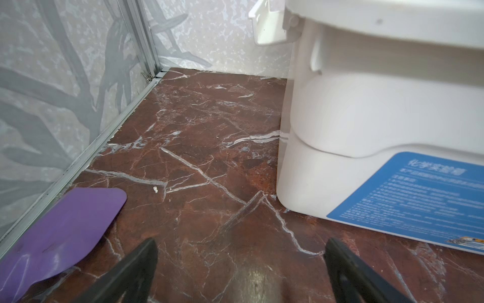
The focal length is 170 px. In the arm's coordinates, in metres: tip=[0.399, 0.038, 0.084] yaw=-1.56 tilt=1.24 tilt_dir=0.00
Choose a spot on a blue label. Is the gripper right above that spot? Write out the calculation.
Blue label: pixel (421, 199)
Where the gripper would land: (237, 278)
Gap right in the picture ≈ 0.122 m
Gap up in the picture ≈ 0.027 m
Picture right, in the arm's axes = (cos(yaw), sin(yaw)) = (cos(-1.56), sin(-1.56)) = (0.011, -1.000)
Picture up, in the arm's axes = (-sin(yaw), cos(yaw)) = (1.000, 0.011)
Move = gap right · picture right + gap up · picture up = 0.122 · (0.011, -1.000) + 0.027 · (1.000, 0.011) = (0.028, -0.122) m
Target = tip + move = (0.399, 0.038) + (0.028, -0.122) = (0.427, -0.084) m
Length of the move = √(0.028² + (-0.122)²) = 0.125 m
Lined up (within 0.02 m)? 0.125 ≥ 0.02, so no
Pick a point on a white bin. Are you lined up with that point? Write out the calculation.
White bin: pixel (387, 64)
Where the gripper would land: (237, 278)
Gap right in the picture ≈ 0.051 m
Gap up in the picture ≈ 0.033 m
Picture right, in the arm's axes = (cos(yaw), sin(yaw)) = (cos(-1.56), sin(-1.56)) = (0.011, -1.000)
Picture up, in the arm's axes = (-sin(yaw), cos(yaw)) = (1.000, 0.011)
Move = gap right · picture right + gap up · picture up = 0.051 · (0.011, -1.000) + 0.033 · (1.000, 0.011) = (0.034, -0.051) m
Target = tip + move = (0.399, 0.038) + (0.034, -0.051) = (0.433, -0.013) m
Length of the move = √(0.034² + (-0.051)²) = 0.061 m
Lined up (within 0.02 m)? 0.061 ≥ 0.02, so no
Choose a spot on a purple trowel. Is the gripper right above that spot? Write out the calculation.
Purple trowel: pixel (61, 238)
Where the gripper would land: (237, 278)
Gap right in the picture ≈ -0.153 m
Gap up in the picture ≈ 0.025 m
Picture right, in the arm's axes = (cos(yaw), sin(yaw)) = (cos(-1.56), sin(-1.56)) = (0.011, -1.000)
Picture up, in the arm's axes = (-sin(yaw), cos(yaw)) = (1.000, 0.011)
Move = gap right · picture right + gap up · picture up = -0.153 · (0.011, -1.000) + 0.025 · (1.000, 0.011) = (0.023, 0.153) m
Target = tip + move = (0.399, 0.038) + (0.023, 0.153) = (0.422, 0.191) m
Length of the move = √(0.023² + 0.153²) = 0.155 m
Lined up (within 0.02 m)? 0.155 ≥ 0.02, so no
